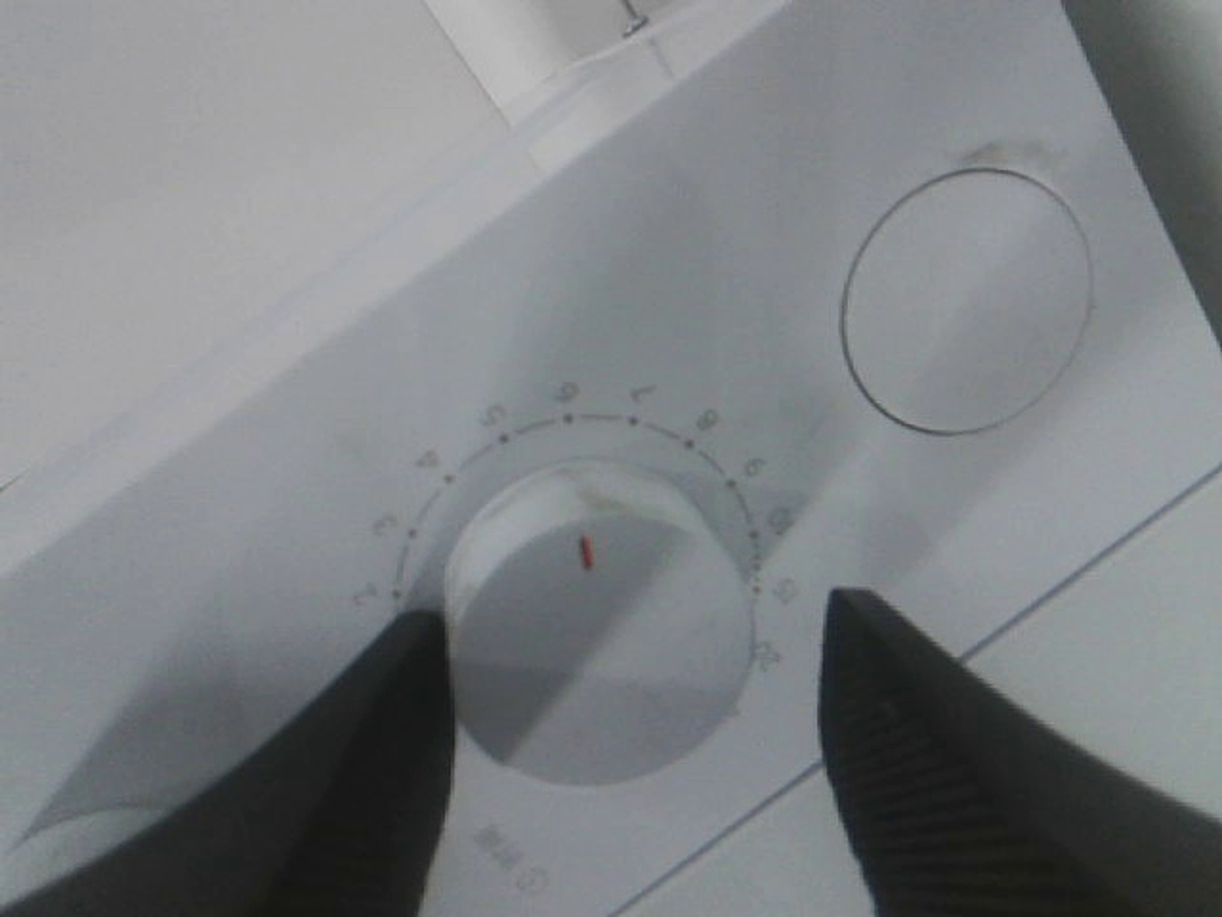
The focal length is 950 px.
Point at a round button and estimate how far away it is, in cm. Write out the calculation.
Position in the image: (965, 316)
Edges: (967, 172), (967, 430)
Apparent span = 430 - 172 = 258 px
True span ~ 3.4 cm
Distance from the camera = focal length * true span / apparent span = 950 * 3.4 / 258 = 12.5 cm
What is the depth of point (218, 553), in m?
0.115
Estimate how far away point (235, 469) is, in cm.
11.3
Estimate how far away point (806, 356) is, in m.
0.123
